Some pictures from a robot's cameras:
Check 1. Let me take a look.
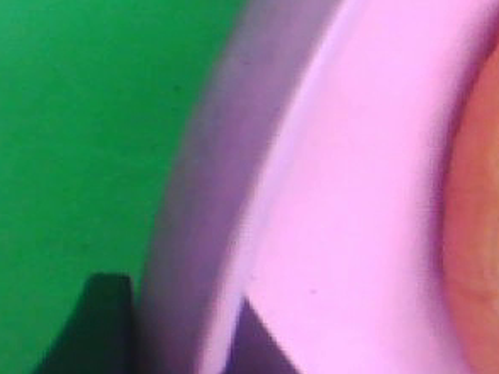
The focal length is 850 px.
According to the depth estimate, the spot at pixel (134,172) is 269 mm from the camera.
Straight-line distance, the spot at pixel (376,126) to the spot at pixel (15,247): 139 mm.
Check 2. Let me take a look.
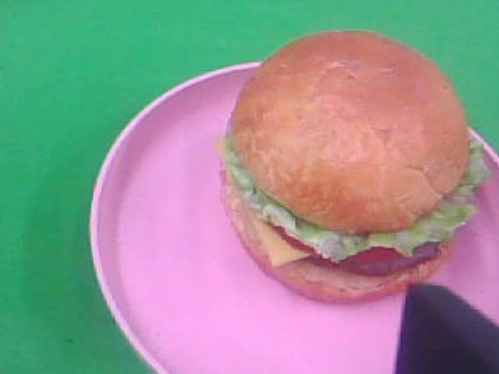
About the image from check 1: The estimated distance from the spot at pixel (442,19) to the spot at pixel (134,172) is 142 mm.
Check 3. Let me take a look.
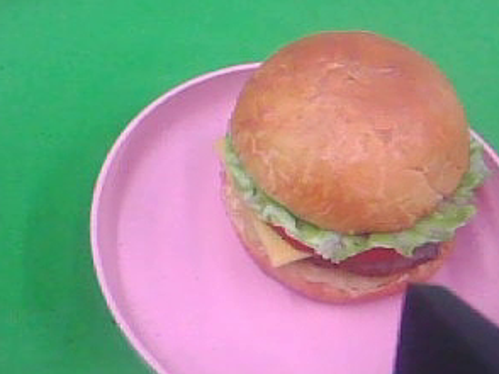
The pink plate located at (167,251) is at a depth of 402 mm.
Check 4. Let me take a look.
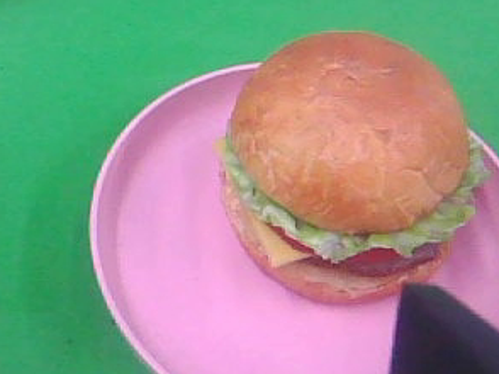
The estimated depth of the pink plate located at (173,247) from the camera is 403 mm.
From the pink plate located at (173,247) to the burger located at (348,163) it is 111 mm.
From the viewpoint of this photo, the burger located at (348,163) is 328 mm away.
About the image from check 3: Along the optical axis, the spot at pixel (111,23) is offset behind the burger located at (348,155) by 185 mm.
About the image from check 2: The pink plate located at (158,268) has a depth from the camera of 395 mm.
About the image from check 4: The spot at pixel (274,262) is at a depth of 356 mm.
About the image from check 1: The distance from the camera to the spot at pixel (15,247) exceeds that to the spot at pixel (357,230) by 100 mm.
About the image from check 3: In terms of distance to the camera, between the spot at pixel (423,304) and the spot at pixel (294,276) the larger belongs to the spot at pixel (294,276).
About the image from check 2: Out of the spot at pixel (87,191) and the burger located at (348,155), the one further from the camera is the spot at pixel (87,191).
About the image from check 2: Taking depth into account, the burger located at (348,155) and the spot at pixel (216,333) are 105 mm apart.
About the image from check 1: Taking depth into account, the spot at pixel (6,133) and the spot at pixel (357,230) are 128 mm apart.
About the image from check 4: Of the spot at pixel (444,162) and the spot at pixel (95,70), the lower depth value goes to the spot at pixel (444,162).
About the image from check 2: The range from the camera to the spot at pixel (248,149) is 346 mm.
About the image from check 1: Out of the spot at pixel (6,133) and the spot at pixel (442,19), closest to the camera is the spot at pixel (442,19).
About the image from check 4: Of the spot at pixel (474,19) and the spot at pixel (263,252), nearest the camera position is the spot at pixel (263,252).
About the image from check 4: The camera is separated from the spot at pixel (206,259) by 402 mm.
